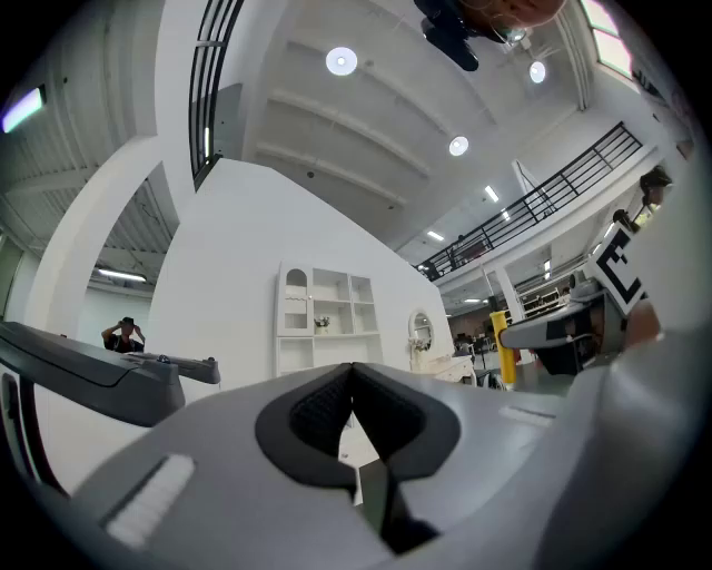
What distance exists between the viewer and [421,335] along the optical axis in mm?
2306

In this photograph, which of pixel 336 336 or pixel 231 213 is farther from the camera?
pixel 231 213

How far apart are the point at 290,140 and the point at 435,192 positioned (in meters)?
4.903

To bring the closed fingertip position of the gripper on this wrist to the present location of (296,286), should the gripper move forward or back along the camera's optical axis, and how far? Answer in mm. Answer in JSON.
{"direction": "forward", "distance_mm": 1276}

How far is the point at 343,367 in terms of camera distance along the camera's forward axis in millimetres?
97

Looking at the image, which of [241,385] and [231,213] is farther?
[231,213]

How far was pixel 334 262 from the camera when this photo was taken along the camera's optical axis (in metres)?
2.046

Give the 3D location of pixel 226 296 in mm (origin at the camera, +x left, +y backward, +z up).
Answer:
(1101, -1268, -128)

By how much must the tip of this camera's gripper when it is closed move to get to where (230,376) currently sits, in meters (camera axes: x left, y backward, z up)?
(0.960, -0.936, -0.693)

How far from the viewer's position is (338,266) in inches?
80.88

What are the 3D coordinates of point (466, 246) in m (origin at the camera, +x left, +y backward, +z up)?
(-3.902, -5.005, 1.211)

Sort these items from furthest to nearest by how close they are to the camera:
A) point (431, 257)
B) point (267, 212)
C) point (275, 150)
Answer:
point (431, 257)
point (275, 150)
point (267, 212)

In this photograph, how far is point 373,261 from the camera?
2.440 m

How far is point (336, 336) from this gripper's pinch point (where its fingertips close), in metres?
1.415

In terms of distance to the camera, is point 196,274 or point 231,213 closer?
point 196,274

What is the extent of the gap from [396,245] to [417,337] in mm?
4745

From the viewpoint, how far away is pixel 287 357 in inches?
52.75

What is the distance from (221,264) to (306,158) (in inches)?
176.51

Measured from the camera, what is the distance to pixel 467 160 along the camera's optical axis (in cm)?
373.9

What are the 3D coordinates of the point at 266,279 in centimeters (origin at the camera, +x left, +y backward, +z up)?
(82.9, -152.2, 2.0)

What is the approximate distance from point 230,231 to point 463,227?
278.99 inches

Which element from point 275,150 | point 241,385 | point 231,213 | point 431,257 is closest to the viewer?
point 241,385

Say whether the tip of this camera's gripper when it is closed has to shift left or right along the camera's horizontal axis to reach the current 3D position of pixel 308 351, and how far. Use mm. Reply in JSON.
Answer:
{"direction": "left", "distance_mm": 372}

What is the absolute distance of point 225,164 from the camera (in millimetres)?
1775

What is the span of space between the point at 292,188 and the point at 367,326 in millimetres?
2196

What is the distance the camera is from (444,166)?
418.0 centimetres

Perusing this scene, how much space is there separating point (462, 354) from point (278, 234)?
3246mm
